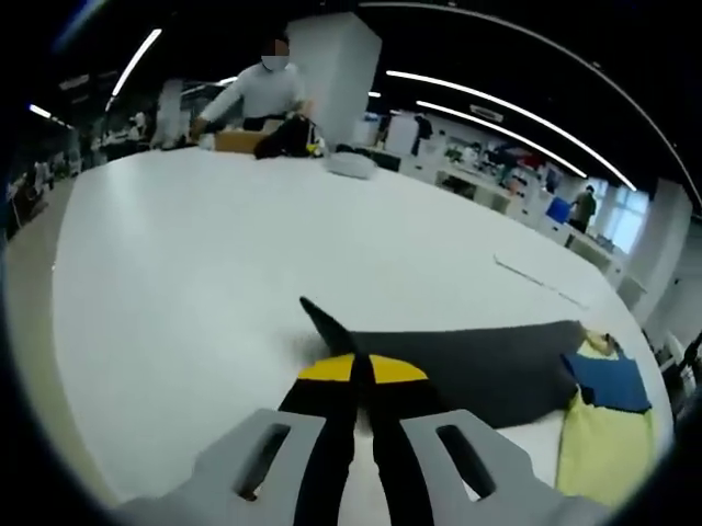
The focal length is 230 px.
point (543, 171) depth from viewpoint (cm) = 391.1
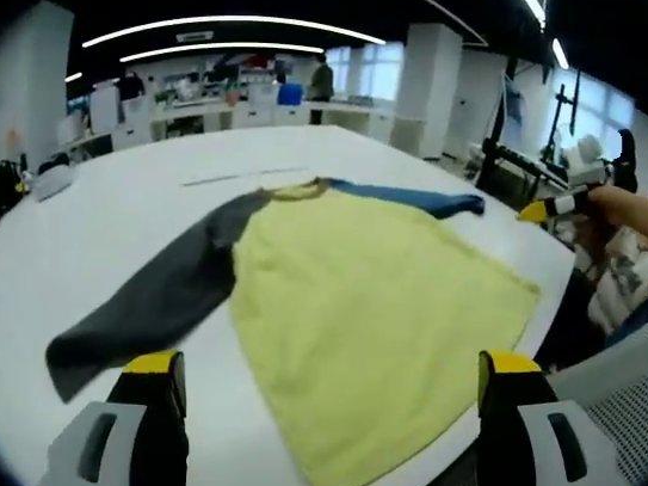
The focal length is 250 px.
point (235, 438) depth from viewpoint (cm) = 12.8
